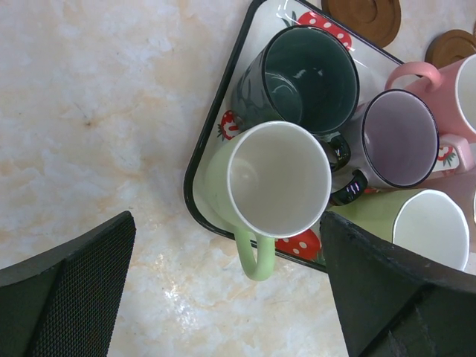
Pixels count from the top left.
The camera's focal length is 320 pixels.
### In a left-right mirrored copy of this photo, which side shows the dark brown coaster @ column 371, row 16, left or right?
left

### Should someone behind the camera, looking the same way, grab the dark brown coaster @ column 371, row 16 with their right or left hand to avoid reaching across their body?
right

